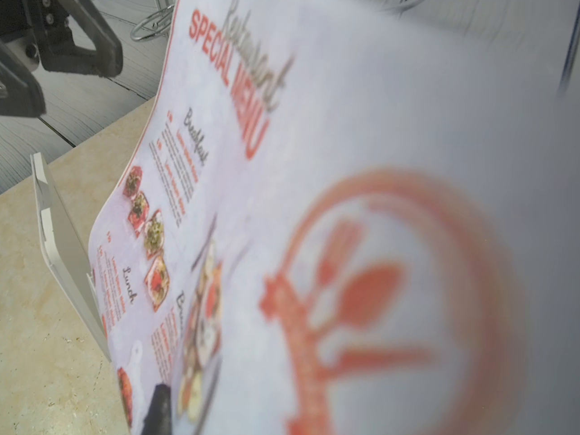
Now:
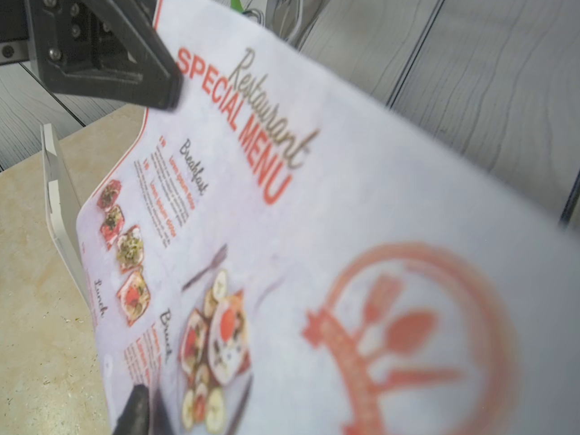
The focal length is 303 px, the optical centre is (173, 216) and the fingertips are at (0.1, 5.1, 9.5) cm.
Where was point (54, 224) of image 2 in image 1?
[48, 250]
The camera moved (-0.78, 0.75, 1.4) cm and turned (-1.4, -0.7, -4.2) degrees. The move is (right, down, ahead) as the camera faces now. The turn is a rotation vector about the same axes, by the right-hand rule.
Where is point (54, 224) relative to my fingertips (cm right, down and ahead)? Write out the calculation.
Same point in image 1: (48, 250)
Lens distortion: small, but non-square pixels can throw off triangulation
Depth by eye ≈ 23.9 cm
Right of the camera = (x − centre x) × depth / focal length = (54 − 173) × 23.9 / 303 = -9.4 cm
Down from the camera = (y − centre y) × depth / focal length = (224 − 216) × 23.9 / 303 = 0.6 cm
Offset = (right, down, depth) − fingertips = (-9.4, 0.6, 23.9) − (0.1, 5.1, 9.5) = (-9.5, -4.5, 14.4) cm
Between the fingers? no
